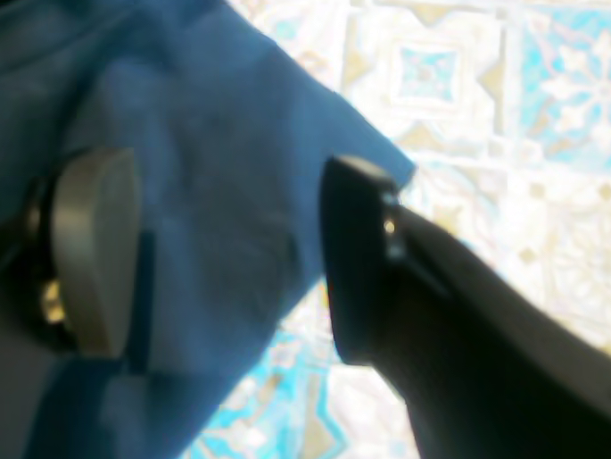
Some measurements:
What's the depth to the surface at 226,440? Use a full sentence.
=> The distance from the camera to the surface at 226,440 is 8.3in.
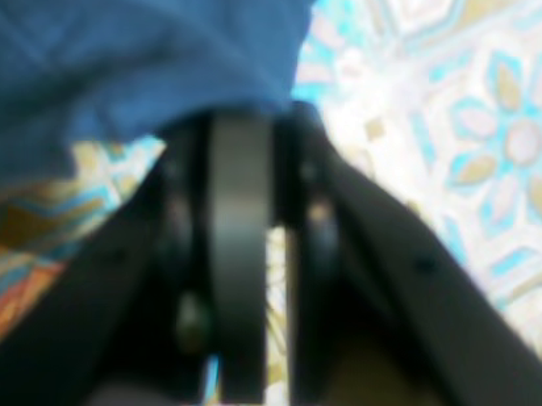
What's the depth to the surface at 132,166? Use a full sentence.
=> The distance from the camera to the surface at 132,166 is 9.3in.
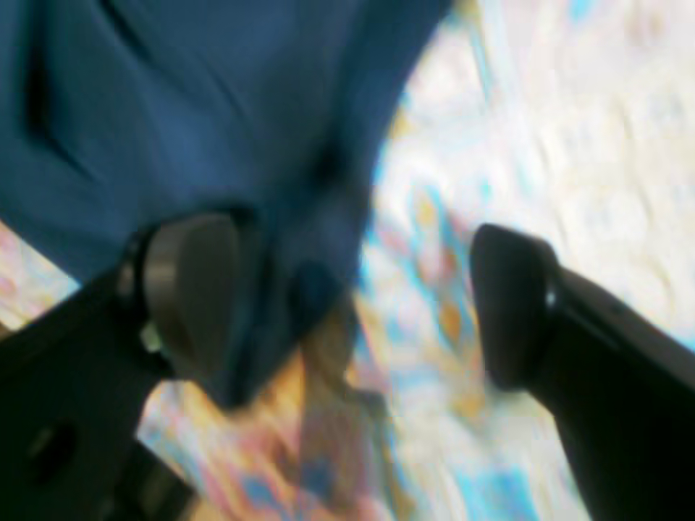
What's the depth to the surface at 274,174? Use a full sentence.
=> The distance from the camera to the surface at 274,174 is 7.1in.
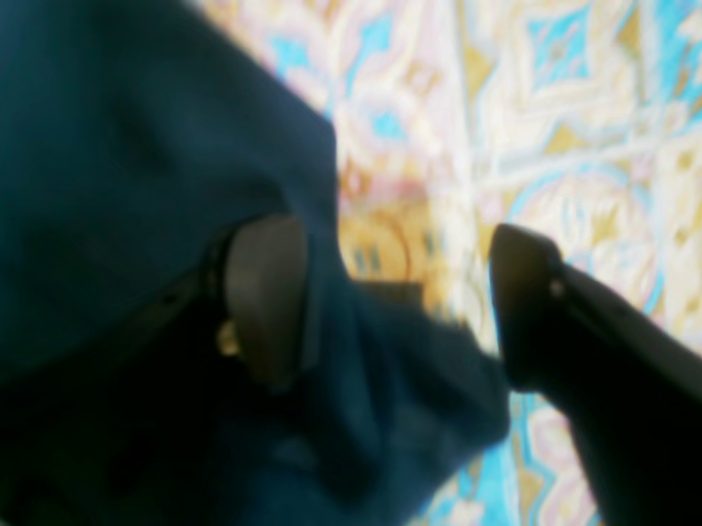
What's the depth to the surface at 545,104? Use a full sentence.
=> The distance from the camera to the surface at 545,104 is 6.1in.
